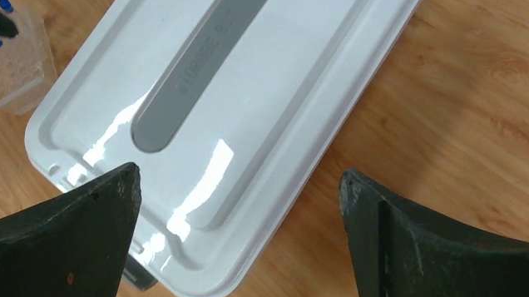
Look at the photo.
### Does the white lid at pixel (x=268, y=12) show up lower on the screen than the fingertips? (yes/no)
no

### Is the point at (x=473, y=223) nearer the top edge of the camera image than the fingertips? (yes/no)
no

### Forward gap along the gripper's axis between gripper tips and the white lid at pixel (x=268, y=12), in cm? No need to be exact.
14

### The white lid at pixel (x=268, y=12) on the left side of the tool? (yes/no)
no

